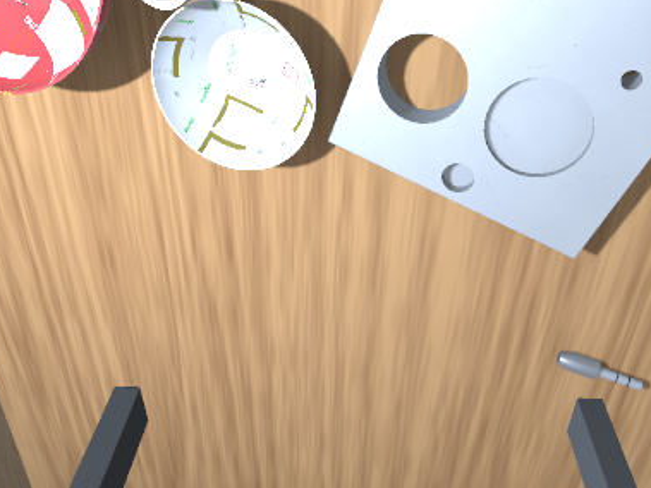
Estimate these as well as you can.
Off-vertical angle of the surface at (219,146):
37 degrees
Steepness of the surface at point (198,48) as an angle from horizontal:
44 degrees
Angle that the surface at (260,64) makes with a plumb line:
90 degrees
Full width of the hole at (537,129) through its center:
5 centimeters
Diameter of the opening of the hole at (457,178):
2 centimeters
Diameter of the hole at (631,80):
1 centimeter
